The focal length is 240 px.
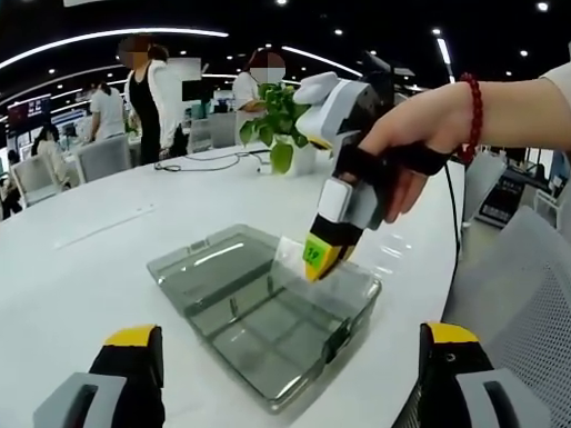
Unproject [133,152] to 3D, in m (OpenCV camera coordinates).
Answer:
(-1.912, -0.791, 2.440)

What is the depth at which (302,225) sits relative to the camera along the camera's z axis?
43.2 cm

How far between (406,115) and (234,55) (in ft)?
19.63

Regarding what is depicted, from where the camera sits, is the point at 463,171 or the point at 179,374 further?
the point at 463,171

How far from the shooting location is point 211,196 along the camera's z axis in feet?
1.84

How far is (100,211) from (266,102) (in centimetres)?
58.9

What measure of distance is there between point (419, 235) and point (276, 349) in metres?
0.35

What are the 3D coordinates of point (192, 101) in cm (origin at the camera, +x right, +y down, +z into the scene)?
(-153.2, -186.9, 334.6)

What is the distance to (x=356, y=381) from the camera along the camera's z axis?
0.16 m

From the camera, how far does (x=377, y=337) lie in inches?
8.08

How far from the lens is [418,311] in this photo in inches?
9.09

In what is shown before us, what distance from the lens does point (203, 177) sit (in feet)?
2.37

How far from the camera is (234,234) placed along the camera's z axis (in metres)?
0.34

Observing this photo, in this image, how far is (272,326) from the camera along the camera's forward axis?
0.22 meters

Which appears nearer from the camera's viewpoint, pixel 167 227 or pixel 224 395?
pixel 224 395

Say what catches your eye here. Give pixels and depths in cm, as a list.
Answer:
- box (251,317): 23.2 cm

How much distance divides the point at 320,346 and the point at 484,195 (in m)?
1.26

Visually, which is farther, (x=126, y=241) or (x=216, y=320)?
(x=126, y=241)
